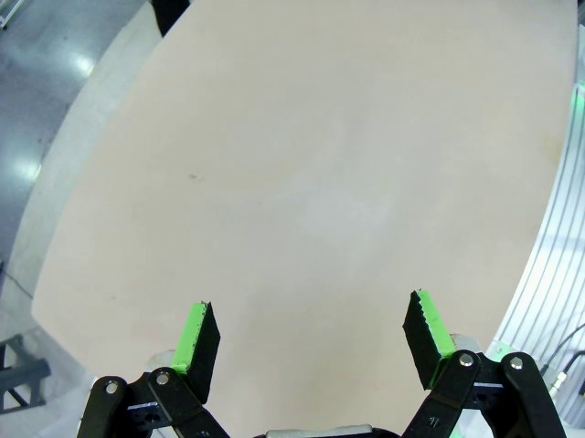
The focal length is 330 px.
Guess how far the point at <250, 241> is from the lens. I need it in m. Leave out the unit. 0.386
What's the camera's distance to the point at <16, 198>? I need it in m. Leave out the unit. 1.449
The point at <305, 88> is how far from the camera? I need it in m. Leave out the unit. 0.400
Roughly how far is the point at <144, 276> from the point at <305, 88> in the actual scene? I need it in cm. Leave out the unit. 31.8
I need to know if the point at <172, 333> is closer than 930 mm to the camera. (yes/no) Yes.
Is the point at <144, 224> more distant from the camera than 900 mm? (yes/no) No.
